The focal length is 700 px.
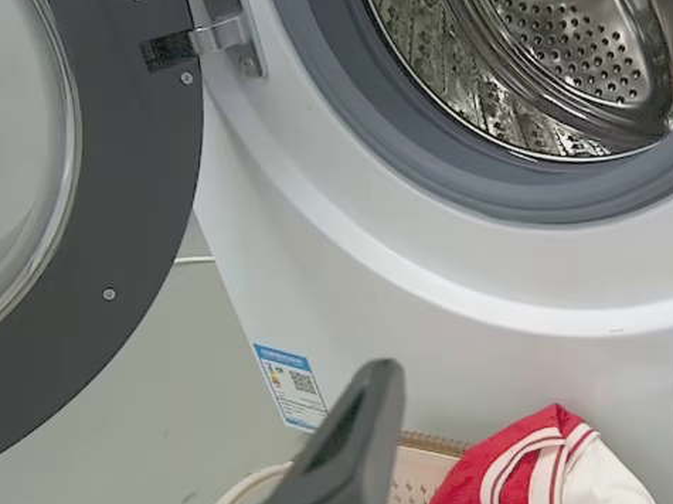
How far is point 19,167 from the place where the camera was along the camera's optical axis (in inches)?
19.73

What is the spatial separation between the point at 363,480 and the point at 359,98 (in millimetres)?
449

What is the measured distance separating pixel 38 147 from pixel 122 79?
66 mm

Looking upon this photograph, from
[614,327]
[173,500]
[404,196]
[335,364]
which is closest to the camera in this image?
[614,327]

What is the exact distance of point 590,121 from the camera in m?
0.778

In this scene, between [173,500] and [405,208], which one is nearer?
[405,208]

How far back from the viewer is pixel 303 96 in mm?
542

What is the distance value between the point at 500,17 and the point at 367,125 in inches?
14.73

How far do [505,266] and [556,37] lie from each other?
0.391 meters

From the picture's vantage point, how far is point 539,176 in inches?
18.25

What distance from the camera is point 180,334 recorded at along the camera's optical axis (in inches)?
42.09

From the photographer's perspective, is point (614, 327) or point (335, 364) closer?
point (614, 327)

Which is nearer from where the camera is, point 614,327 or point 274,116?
point 614,327

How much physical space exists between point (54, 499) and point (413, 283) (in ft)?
1.706

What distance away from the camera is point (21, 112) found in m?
0.493

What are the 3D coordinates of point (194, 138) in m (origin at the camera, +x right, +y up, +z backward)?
(-0.093, 0.078, -0.543)

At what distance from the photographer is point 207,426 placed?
871 mm

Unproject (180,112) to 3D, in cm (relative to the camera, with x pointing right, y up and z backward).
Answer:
(-10.0, 9.3, -53.2)

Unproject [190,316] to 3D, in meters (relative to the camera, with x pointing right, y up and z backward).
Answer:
(-0.206, -0.096, -1.113)

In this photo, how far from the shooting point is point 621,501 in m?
0.426

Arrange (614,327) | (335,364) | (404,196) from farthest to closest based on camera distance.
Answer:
(335,364)
(404,196)
(614,327)

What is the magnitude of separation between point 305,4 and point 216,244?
240mm

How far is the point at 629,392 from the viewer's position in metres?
0.466
